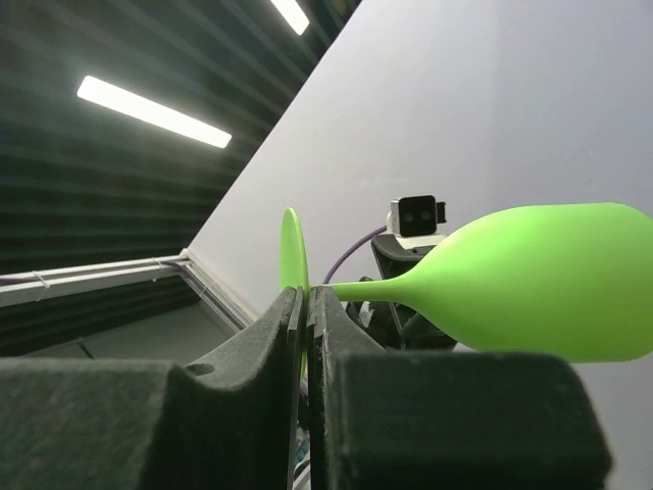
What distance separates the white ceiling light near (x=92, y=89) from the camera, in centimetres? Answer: 177.2 cm.
